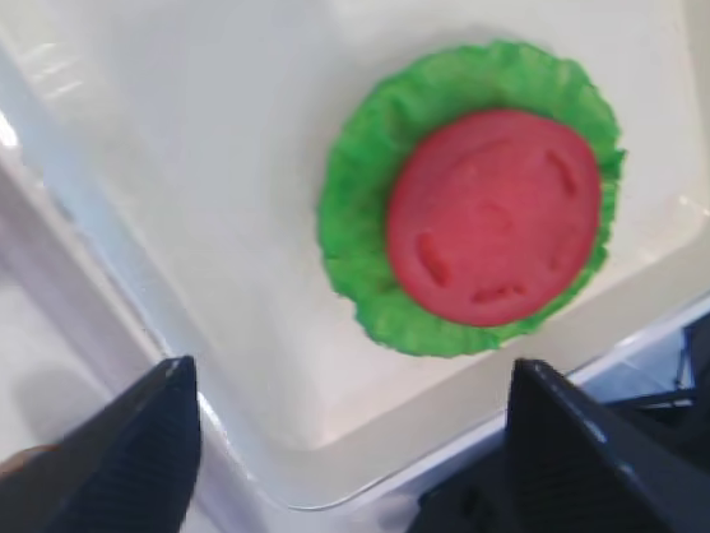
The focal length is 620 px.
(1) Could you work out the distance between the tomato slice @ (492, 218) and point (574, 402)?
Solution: 119 mm.
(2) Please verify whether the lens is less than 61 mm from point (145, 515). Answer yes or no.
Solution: No.
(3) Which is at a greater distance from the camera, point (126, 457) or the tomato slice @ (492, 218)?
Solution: The tomato slice @ (492, 218).
